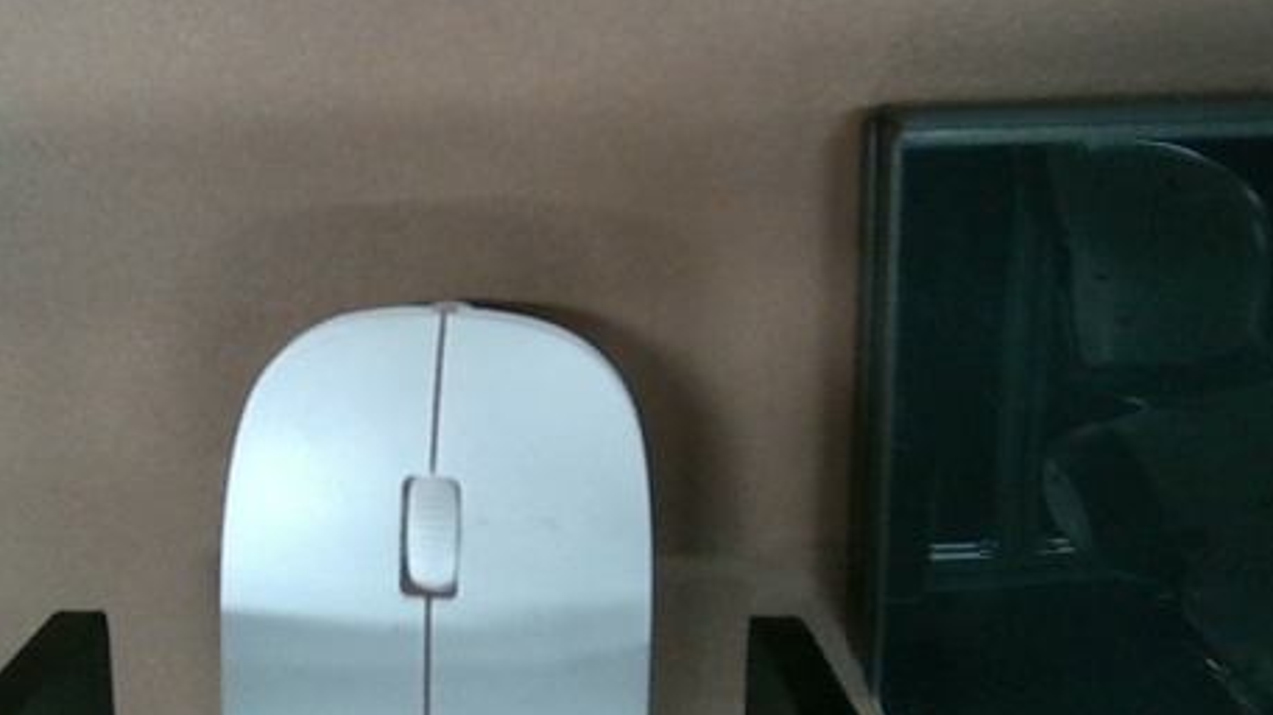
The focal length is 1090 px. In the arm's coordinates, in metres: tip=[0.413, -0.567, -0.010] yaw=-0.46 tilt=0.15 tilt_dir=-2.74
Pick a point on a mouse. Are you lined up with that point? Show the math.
Mouse: at (436, 509)
Where the gripper would land: (429, 678)
Error right in the picture ≈ 0.005 m
Error up in the picture ≈ 0.037 m
Picture right, in the arm's axes = (cos(yaw), sin(yaw)) = (cos(-0.46), sin(-0.46)) = (0.896, -0.444)
Picture up, in the arm's axes = (-sin(yaw), cos(yaw)) = (0.444, 0.896)
Move = error right × picture right + error up × picture up = 0.005 × (0.896, -0.444) + 0.037 × (0.444, 0.896) = (0.021, 0.031) m
New position = tip + move = (0.413, -0.567) + (0.021, 0.031) = (0.434, -0.536) m
Distance to move = √(0.021² + 0.031²) = 0.037 m
Lined up (within 0.02 m)? 0.037 ≥ 0.02, so no
